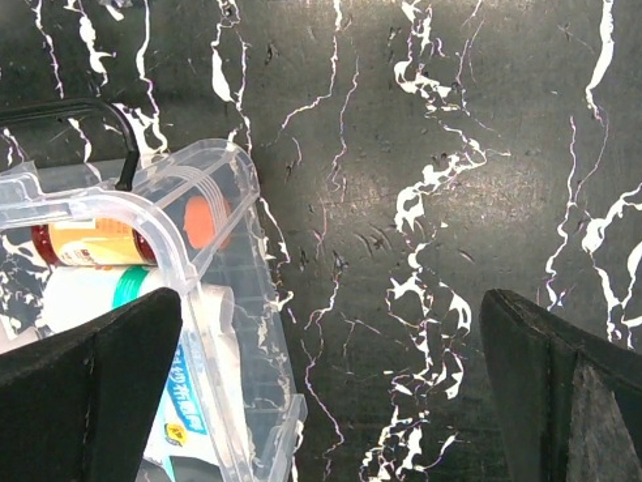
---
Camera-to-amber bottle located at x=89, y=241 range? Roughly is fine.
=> 28 cm
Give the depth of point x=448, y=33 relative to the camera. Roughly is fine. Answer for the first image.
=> 25 cm
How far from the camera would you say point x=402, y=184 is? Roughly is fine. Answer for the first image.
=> 29 cm
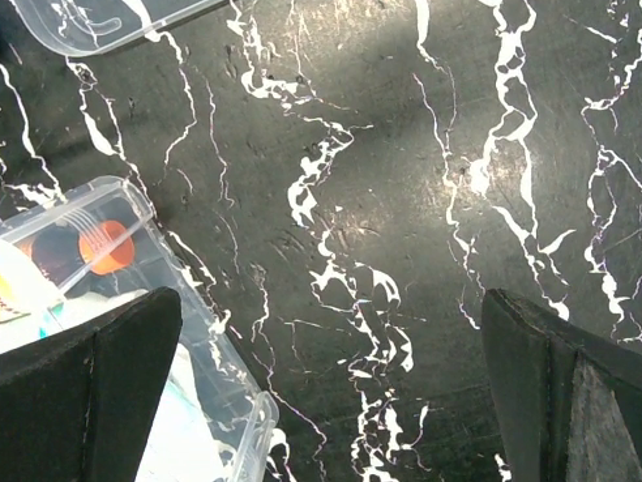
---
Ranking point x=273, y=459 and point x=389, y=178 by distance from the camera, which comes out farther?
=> Point x=273, y=459
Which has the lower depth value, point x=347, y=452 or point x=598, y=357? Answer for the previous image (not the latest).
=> Point x=598, y=357
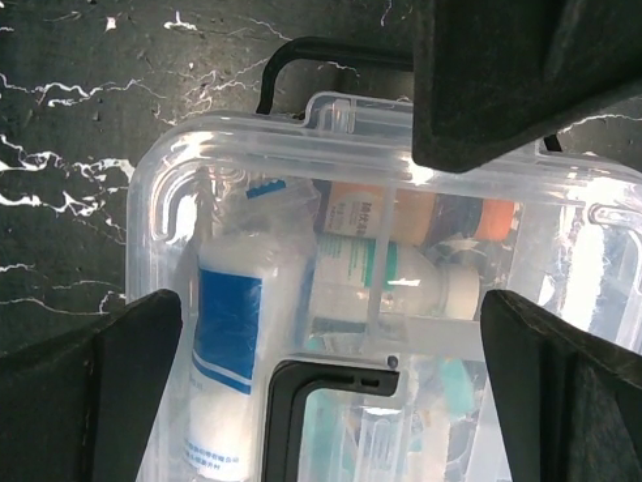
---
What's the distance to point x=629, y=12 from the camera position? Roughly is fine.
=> 7 cm
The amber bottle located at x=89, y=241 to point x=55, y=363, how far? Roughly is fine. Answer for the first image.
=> 21 cm
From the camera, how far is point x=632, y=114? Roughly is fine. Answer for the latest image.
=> 26 cm
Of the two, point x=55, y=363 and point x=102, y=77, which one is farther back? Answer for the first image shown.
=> Point x=102, y=77
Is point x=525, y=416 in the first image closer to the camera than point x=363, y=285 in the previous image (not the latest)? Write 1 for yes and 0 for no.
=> 1
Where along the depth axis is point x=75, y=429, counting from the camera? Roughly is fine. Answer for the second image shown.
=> 9 cm
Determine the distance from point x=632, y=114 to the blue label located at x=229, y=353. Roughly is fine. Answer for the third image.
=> 24 cm
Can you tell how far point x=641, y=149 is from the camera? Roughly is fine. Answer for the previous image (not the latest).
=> 28 cm
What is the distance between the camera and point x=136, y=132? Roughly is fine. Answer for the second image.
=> 31 cm
